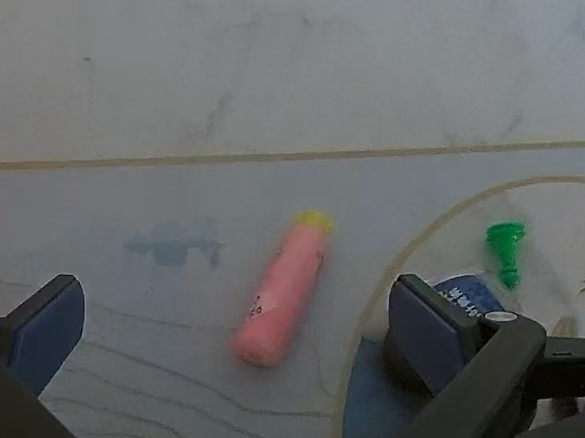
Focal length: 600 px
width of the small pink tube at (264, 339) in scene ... 2 cm
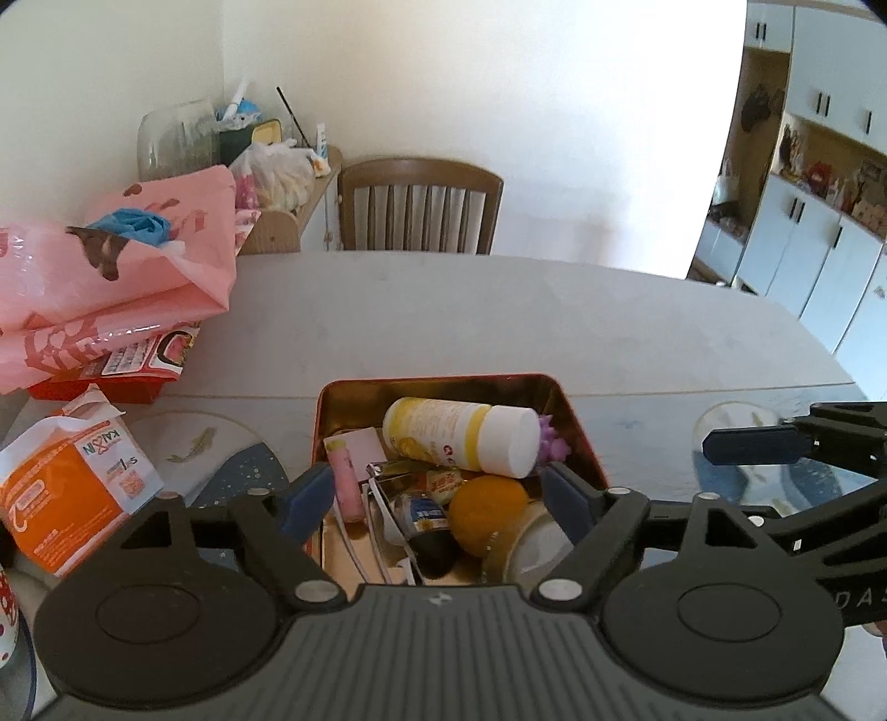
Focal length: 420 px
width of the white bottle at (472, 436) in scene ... 4 cm
